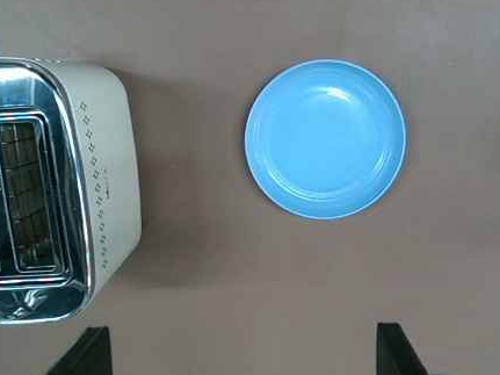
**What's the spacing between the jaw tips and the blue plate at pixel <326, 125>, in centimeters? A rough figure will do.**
43 centimeters

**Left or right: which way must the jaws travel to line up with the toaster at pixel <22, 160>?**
Left

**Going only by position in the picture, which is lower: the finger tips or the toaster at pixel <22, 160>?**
The finger tips

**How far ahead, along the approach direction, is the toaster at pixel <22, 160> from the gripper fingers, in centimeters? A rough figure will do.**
26 centimeters

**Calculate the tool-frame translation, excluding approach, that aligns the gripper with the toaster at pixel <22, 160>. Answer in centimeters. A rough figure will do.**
Left: 23 centimeters, then up: 4 centimeters

